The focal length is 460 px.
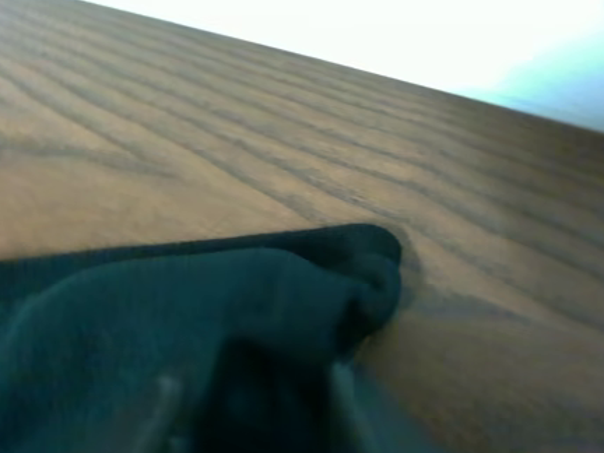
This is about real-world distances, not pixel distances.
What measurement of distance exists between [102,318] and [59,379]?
1.8 centimetres

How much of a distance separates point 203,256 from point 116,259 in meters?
0.032

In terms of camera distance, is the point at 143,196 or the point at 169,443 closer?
the point at 169,443

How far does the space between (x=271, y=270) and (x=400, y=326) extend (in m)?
0.037

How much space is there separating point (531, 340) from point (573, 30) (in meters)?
0.079

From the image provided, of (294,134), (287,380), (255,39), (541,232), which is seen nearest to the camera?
(287,380)

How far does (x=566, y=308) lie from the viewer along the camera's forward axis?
121mm

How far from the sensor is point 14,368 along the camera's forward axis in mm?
110

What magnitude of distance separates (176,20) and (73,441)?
0.161m

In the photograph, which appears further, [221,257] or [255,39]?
[255,39]

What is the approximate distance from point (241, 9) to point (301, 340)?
0.404 ft

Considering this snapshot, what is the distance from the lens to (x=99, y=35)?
189mm

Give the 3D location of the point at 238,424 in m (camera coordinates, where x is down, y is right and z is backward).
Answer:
(0.047, -0.015, -0.106)

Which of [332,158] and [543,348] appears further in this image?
[332,158]

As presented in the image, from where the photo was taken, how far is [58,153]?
0.161 m

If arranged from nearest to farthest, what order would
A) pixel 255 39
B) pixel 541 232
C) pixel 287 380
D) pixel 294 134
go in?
pixel 287 380
pixel 541 232
pixel 294 134
pixel 255 39

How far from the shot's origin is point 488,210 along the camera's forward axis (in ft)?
0.443

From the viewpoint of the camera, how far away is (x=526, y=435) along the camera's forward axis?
0.109 m

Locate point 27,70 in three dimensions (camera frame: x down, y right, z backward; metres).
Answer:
(-0.068, -0.119, -0.184)

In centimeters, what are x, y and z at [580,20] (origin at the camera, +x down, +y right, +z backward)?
(-5.1, 6.9, -11.8)

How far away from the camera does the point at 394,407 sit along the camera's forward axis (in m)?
0.114

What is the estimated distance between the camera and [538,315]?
121 mm

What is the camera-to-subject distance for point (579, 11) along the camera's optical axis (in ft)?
0.383
